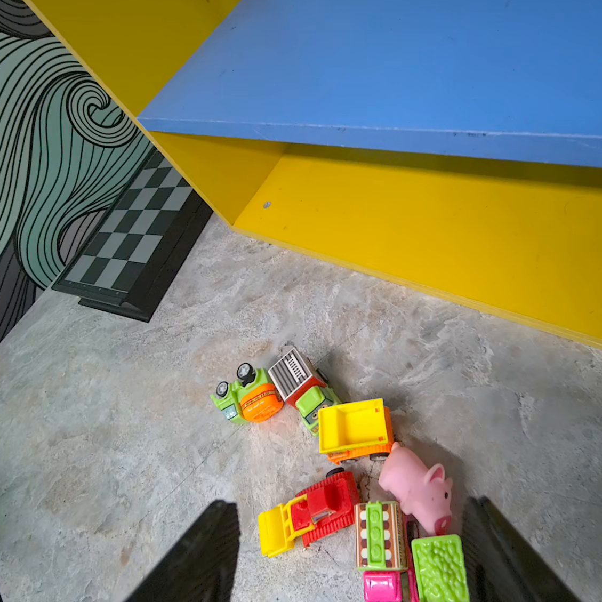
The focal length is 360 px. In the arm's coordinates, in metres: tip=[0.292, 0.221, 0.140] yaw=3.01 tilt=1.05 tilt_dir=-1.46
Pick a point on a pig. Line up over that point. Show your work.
Pig: pixel (420, 488)
Where the gripper would land: (426, 531)
Offset right in the image: about -0.001 m
Offset up in the image: about 0.019 m
Image right, in the arm's axes = (cos(yaw), sin(yaw)) = (cos(3.01), sin(3.01)) = (-0.991, 0.131)
Image up, in the arm's axes = (-sin(yaw), cos(yaw)) = (-0.131, -0.991)
Move = offset right * image right + offset up * image up = -0.001 * (-0.991, 0.131) + 0.019 * (-0.131, -0.991) = (-0.001, -0.019) m
Target = tip + move = (0.292, 0.221) + (-0.001, -0.019) = (0.291, 0.202) m
Distance to move = sqrt((-0.001)^2 + (-0.019)^2) = 0.019 m
Lined up before moving (within 0.02 m)? 0.019 < 0.02, so yes
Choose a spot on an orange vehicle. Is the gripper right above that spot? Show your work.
Orange vehicle: pixel (356, 432)
Where the gripper would land: (426, 531)
Offset right in the image: about -0.038 m
Offset up in the image: about 0.049 m
Image right, in the arm's axes = (cos(yaw), sin(yaw)) = (cos(3.01), sin(3.01)) = (-0.991, 0.131)
Image up, in the arm's axes = (-sin(yaw), cos(yaw)) = (-0.131, -0.991)
Move = offset right * image right + offset up * image up = -0.038 * (-0.991, 0.131) + 0.049 * (-0.131, -0.991) = (0.031, -0.054) m
Target = tip + move = (0.292, 0.221) + (0.031, -0.054) = (0.323, 0.167) m
Distance to move = sqrt(0.031^2 + (-0.054)^2) = 0.062 m
Lined up (within 0.02 m)? 0.062 >= 0.02, so no
